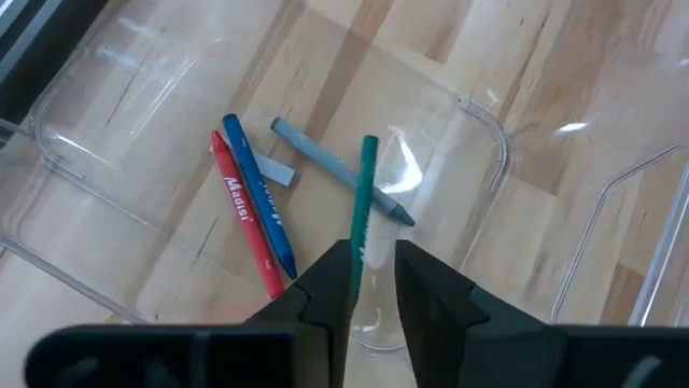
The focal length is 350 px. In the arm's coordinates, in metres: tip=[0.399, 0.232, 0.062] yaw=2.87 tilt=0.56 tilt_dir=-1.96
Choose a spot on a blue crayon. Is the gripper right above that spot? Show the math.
Blue crayon: pixel (258, 199)
Where the gripper would land: (357, 262)
Error right in the image ≈ -0.049 m
Error up in the image ≈ 0.030 m
Image right, in the arm's axes = (cos(yaw), sin(yaw)) = (cos(2.87), sin(2.87)) = (-0.963, 0.268)
Image up, in the arm's axes = (-sin(yaw), cos(yaw)) = (-0.268, -0.963)
Move = error right · image right + error up · image up = -0.049 · (-0.963, 0.268) + 0.030 · (-0.268, -0.963) = (0.039, -0.042) m
New position = tip + move = (0.399, 0.232) + (0.039, -0.042) = (0.438, 0.190) m
Length of the move = √(0.039² + (-0.042)²) = 0.057 m
Lined up (within 0.02 m)? 0.057 ≥ 0.02, so no
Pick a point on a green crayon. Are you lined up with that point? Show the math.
Green crayon: pixel (364, 205)
Where the gripper would land: (357, 262)
Error right in the image ≈ 0.003 m
Error up in the image ≈ 0.028 m
Image right, in the arm's axes = (cos(yaw), sin(yaw)) = (cos(2.87), sin(2.87)) = (-0.963, 0.268)
Image up, in the arm's axes = (-sin(yaw), cos(yaw)) = (-0.268, -0.963)
Move = error right · image right + error up · image up = 0.003 · (-0.963, 0.268) + 0.028 · (-0.268, -0.963) = (-0.010, -0.026) m
New position = tip + move = (0.399, 0.232) + (-0.010, -0.026) = (0.389, 0.206) m
Length of the move = √((-0.010)² + (-0.026)²) = 0.028 m
Lined up (within 0.02 m)? 0.028 ≥ 0.02, so no
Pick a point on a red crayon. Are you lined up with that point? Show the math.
Red crayon: pixel (247, 220)
Where the gripper would land: (357, 262)
Error right in the image ≈ -0.054 m
Error up in the image ≈ 0.020 m
Image right, in the arm's axes = (cos(yaw), sin(yaw)) = (cos(2.87), sin(2.87)) = (-0.963, 0.268)
Image up, in the arm's axes = (-sin(yaw), cos(yaw)) = (-0.268, -0.963)
Move = error right · image right + error up · image up = -0.054 · (-0.963, 0.268) + 0.020 · (-0.268, -0.963) = (0.047, -0.034) m
New position = tip + move = (0.399, 0.232) + (0.047, -0.034) = (0.446, 0.198) m
Length of the move = √(0.047² + (-0.034)²) = 0.058 m
Lined up (within 0.02 m)? 0.058 ≥ 0.02, so no
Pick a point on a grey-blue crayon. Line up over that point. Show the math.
Grey-blue crayon: pixel (322, 163)
Where the gripper would land: (357, 262)
Error right in the image ≈ -0.018 m
Error up in the image ≈ 0.051 m
Image right, in the arm's axes = (cos(yaw), sin(yaw)) = (cos(2.87), sin(2.87)) = (-0.963, 0.268)
Image up, in the arm's axes = (-sin(yaw), cos(yaw)) = (-0.268, -0.963)
Move = error right · image right + error up · image up = -0.018 · (-0.963, 0.268) + 0.051 · (-0.268, -0.963) = (0.004, -0.054) m
New position = tip + move = (0.399, 0.232) + (0.004, -0.054) = (0.403, 0.178) m
Length of the move = √(0.004² + (-0.054)²) = 0.054 m
Lined up to begin with (within 0.02 m)? 0.054 ≥ 0.02, so no
